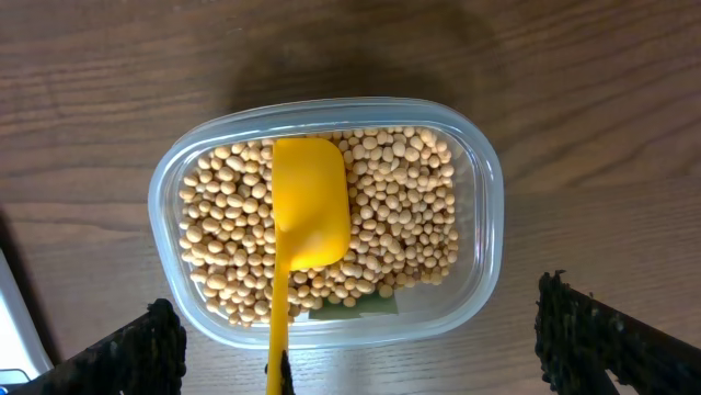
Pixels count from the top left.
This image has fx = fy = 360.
How far away along the pointing direction is the yellow scoop from the gripper fingertips in cm?
7
How far away along the pointing direction is the white scale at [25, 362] from the gripper fingertips in cm?
11
How far away along the pointing direction is the bowl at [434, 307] from the gripper fingertips in cm?
7
Are you pointing at the bowl closely enough that the miss is under 4 cm? (Y/N)
N.
Before grasping the white scale, what lateral and vertical alignment move is needed in cm? Positive means right and down.
[-23, 14]
